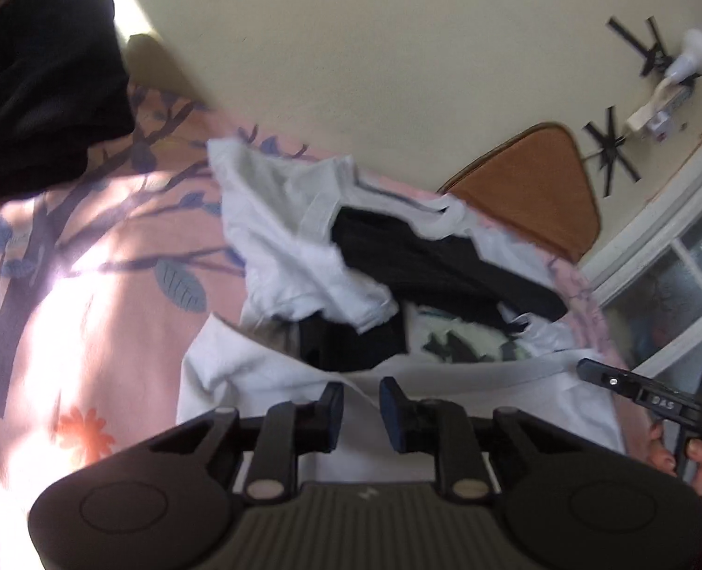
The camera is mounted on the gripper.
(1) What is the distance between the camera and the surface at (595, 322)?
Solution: 52 cm
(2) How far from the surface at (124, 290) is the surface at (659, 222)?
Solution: 91 cm
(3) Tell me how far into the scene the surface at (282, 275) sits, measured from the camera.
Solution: 19 cm
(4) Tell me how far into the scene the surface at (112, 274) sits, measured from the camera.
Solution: 17 cm
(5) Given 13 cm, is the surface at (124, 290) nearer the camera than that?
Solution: No
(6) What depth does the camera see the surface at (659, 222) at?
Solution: 54 cm
